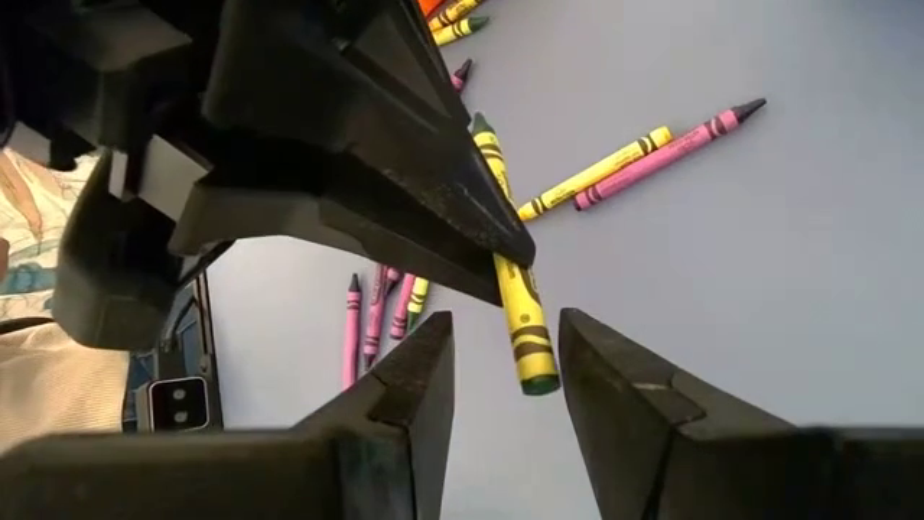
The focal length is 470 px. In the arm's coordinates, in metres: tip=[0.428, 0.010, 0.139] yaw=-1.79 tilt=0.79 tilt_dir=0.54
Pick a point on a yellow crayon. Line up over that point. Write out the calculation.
Yellow crayon: at (516, 312)
Spot straight below the gripper: (505, 338)
Offset right in the image ≈ 0.005 m
Offset up in the image ≈ 0.006 m
Image right, in the arm's axes = (cos(yaw), sin(yaw)) = (cos(-1.79), sin(-1.79)) = (-0.217, -0.976)
Image up, in the arm's axes = (-sin(yaw), cos(yaw)) = (0.976, -0.217)
Move = offset right × image right + offset up × image up = 0.005 × (-0.217, -0.976) + 0.006 × (0.976, -0.217) = (0.005, -0.006) m
Goal = tip + move = (0.428, 0.010) + (0.005, -0.006) = (0.433, 0.004) m
Distance to move = √(0.005² + (-0.006)²) = 0.008 m
Lined up to begin with (within 0.02 m)? 0.008 < 0.02, so yes
